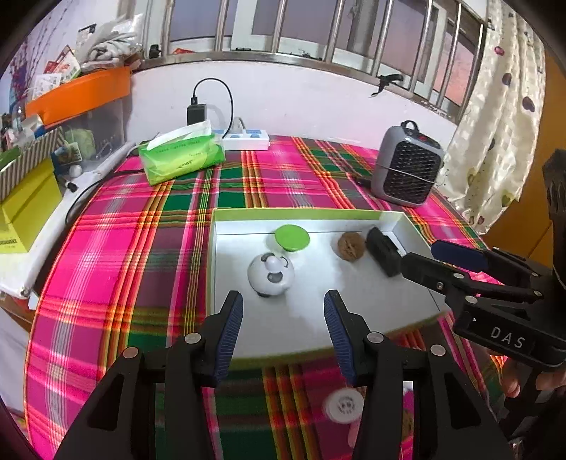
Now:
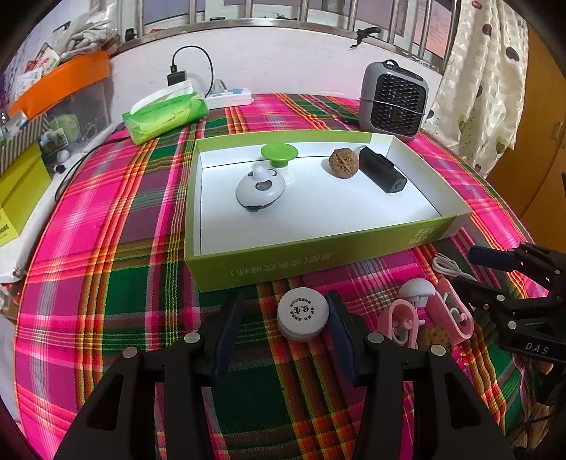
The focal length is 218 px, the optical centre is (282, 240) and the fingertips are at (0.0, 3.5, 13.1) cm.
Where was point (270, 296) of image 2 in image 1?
[272, 378]
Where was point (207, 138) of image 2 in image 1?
[222, 204]
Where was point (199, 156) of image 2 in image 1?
[214, 225]
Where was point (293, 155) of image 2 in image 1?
[304, 245]
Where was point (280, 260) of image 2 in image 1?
[285, 358]
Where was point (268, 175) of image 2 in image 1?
[280, 266]
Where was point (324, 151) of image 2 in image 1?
[335, 227]
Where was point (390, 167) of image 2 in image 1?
[393, 253]
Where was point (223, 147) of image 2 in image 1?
[238, 219]
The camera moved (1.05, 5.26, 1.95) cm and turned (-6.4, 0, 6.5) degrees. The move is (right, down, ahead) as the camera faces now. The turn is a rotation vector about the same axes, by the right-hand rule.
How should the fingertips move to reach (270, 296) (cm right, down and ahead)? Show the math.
Same point in image 1: (272, 378)
Lens distortion: too large to triangulate
Estimated depth ≈ 13.0 cm
Right of the camera = (x - centre x) × depth / focal length = (270 - 282) × 13.0 / 218 = -0.7 cm
Down from the camera = (y - centre y) × depth / focal length = (296 - 240) × 13.0 / 218 = 3.3 cm
Offset = (right, down, depth) - fingertips = (-0.7, 3.3, 13.0) - (0.0, 3.5, 13.1) = (-0.7, -0.2, -0.1) cm
Between the fingers? yes
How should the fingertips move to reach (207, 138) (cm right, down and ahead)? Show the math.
Same point in image 1: (222, 204)
Lens distortion: too large to triangulate
Estimated depth ≈ 19.2 cm
Right of the camera ≈ -7.6 cm
Down from the camera ≈ -10.2 cm
Offset = (right, down, depth) - fingertips = (-7.6, -10.2, 19.2) - (0.0, 3.5, 13.1) = (-7.6, -13.7, 6.1) cm
Between the fingers? no
